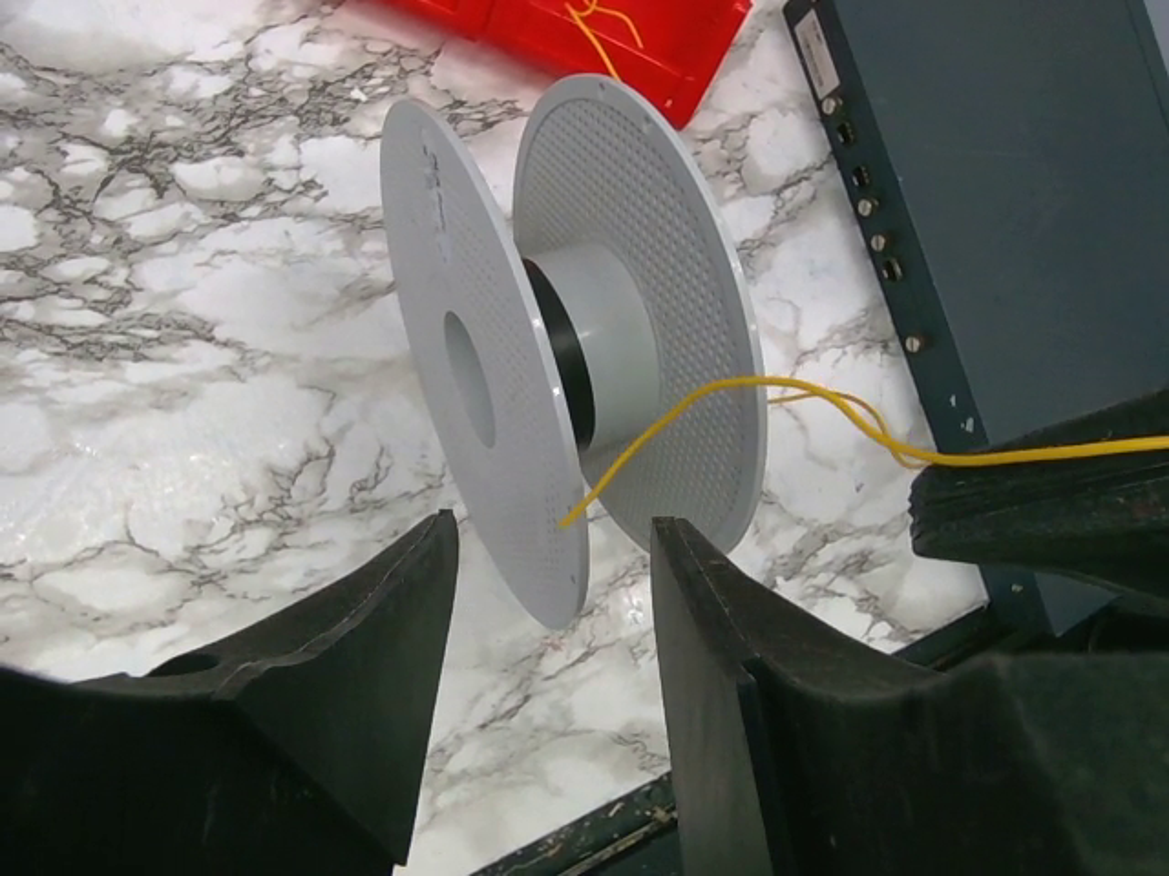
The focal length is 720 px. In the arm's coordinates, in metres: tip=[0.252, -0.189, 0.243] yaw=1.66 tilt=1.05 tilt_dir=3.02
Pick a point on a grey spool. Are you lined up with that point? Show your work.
Grey spool: pixel (631, 238)
Where the gripper would land, going straight down: (425, 542)
Error right in the image ≈ 0.051 m
Error up in the image ≈ 0.105 m
Image right, in the arm's axes = (cos(yaw), sin(yaw)) = (cos(1.66), sin(1.66)) = (-0.089, 0.996)
Image up, in the arm's axes = (-sin(yaw), cos(yaw)) = (-0.996, -0.089)
Move = error right · image right + error up · image up = 0.051 · (-0.089, 0.996) + 0.105 · (-0.996, -0.089) = (-0.109, 0.041) m
Goal = tip + move = (0.252, -0.189) + (-0.109, 0.041) = (0.143, -0.148) m
Length of the move = √((-0.109)² + 0.041²) = 0.116 m
Lined up (within 0.02 m)? 0.116 ≥ 0.02, so no
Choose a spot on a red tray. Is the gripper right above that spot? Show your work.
Red tray: pixel (530, 41)
Where the gripper would land, going straight down: (425, 542)
Error right in the image ≈ 0.041 m
Error up in the image ≈ 0.257 m
Image right, in the arm's axes = (cos(yaw), sin(yaw)) = (cos(1.66), sin(1.66)) = (-0.089, 0.996)
Image up, in the arm's axes = (-sin(yaw), cos(yaw)) = (-0.996, -0.089)
Move = error right · image right + error up · image up = 0.041 · (-0.089, 0.996) + 0.257 · (-0.996, -0.089) = (-0.260, 0.018) m
Goal = tip + move = (0.252, -0.189) + (-0.260, 0.018) = (-0.008, -0.171) m
Length of the move = √((-0.260)² + 0.018²) = 0.261 m
Lined up (within 0.02 m)? 0.261 ≥ 0.02, so no
